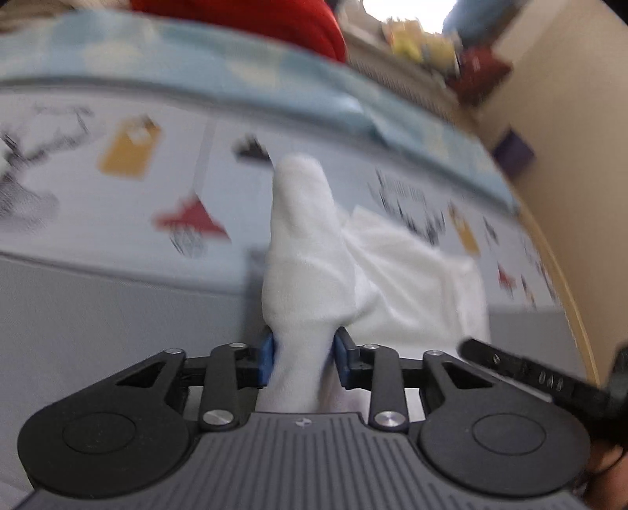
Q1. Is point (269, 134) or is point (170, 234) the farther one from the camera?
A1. I think point (269, 134).

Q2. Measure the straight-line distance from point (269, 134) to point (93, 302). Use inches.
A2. Estimated: 14.2 inches.

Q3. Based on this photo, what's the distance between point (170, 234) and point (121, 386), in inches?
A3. I'd say 8.7 inches.

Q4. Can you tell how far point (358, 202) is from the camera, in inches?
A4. 17.0 inches from the camera.

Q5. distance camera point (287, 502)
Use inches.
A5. Looks like 1.5 inches.

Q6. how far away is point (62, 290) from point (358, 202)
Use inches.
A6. Around 15.4 inches.

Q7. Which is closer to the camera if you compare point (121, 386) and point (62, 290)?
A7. Closer: point (121, 386)

